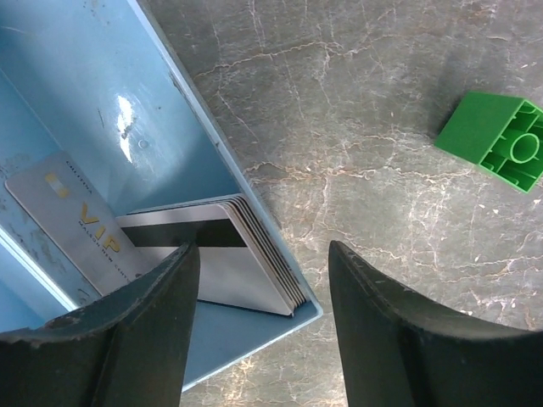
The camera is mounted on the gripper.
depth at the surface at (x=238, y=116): 18.0 cm
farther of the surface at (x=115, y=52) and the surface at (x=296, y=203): the surface at (x=296, y=203)
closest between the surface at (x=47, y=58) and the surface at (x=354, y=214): the surface at (x=47, y=58)
